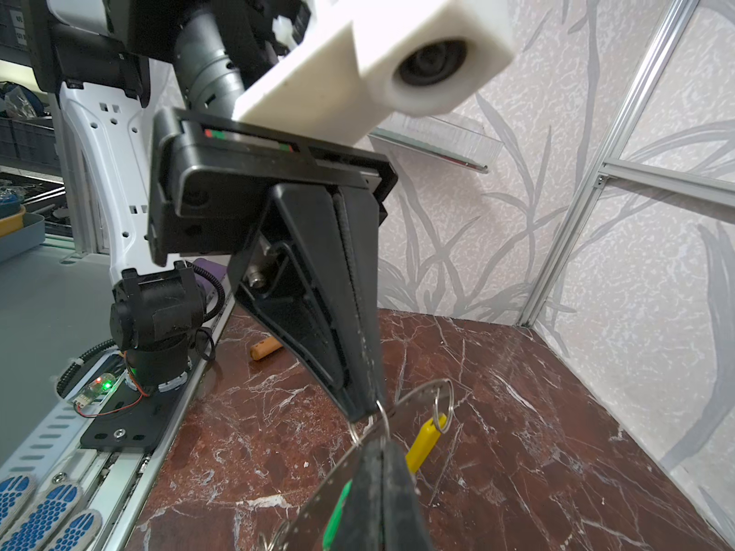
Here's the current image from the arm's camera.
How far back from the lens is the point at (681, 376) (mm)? 502 millimeters.
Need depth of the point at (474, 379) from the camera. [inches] Approximately 22 inches.
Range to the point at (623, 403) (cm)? Roughly 58 centimeters.
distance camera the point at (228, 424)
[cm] I'd estimate 39 centimeters.
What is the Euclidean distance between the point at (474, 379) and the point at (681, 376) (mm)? Approximately 338 millimeters.
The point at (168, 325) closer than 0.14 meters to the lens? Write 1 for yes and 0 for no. 0
